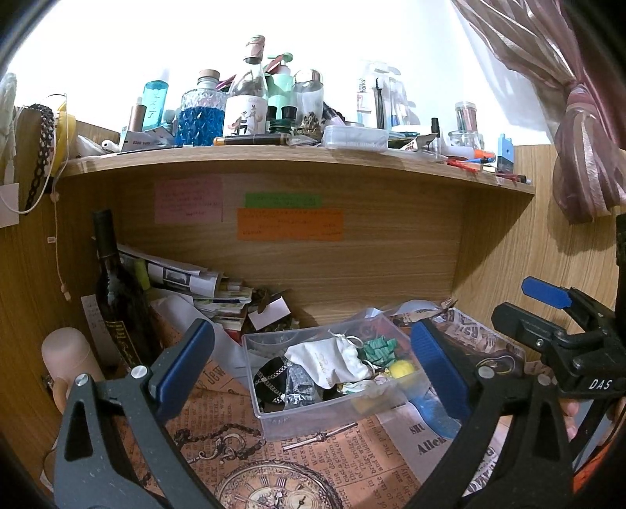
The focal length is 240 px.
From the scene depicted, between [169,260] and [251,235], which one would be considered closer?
[169,260]

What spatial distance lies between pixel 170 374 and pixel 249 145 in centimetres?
20.7

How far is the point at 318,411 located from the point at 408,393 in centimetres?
14.9

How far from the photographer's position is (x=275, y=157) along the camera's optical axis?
0.219 metres

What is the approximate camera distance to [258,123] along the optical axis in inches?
9.38

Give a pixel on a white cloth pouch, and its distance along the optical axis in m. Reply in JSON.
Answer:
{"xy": [332, 362], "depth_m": 0.277}

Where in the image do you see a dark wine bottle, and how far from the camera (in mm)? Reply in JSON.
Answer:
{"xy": [117, 289], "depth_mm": 218}

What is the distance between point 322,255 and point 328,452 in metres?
0.358

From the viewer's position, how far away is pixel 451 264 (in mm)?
546

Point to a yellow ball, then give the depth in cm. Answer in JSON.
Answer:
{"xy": [401, 369], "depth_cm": 31.7}

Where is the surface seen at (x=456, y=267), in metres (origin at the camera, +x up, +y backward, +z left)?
(-0.036, -0.544, -0.371)

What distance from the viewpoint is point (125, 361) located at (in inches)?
8.74

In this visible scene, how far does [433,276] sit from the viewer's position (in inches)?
21.49

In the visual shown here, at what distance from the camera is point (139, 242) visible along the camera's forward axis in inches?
15.93

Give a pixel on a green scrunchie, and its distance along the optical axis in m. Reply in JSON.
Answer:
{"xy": [379, 348], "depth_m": 0.335}

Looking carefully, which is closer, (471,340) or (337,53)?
(337,53)

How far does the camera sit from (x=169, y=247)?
42.3 cm

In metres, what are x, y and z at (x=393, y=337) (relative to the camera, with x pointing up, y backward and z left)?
(-0.147, -0.387, -0.140)

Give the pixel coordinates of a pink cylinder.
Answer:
(66, 352)

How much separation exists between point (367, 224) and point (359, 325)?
203 mm

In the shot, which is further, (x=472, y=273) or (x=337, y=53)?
(x=472, y=273)

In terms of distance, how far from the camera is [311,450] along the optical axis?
8.87 inches

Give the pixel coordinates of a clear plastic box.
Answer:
[274,419]
